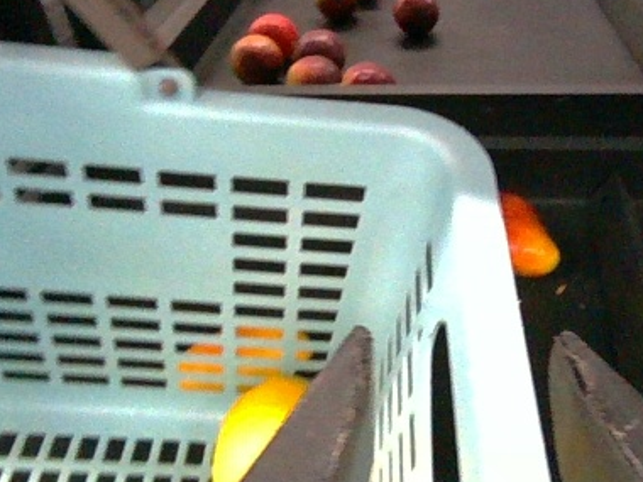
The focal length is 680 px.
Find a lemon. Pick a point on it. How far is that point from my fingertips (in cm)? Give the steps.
Where the fingertips would meet: at (455, 353), depth ≈ 10.0 cm
Lemon: at (261, 410), depth ≈ 31.8 cm
Forward = object depth - fingertip depth = 31.8 - 10.0 = 21.8 cm
Right of the fingertips ≈ -7.5 cm
Down from the fingertips ≈ 7.6 cm
Straight-line distance = √(forward² + right² + down²) = √(21.8² + (-7.5)² + 7.6²) = 24.3 cm
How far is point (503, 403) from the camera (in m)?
0.183
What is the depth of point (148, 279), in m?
0.304
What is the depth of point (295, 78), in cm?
94.7
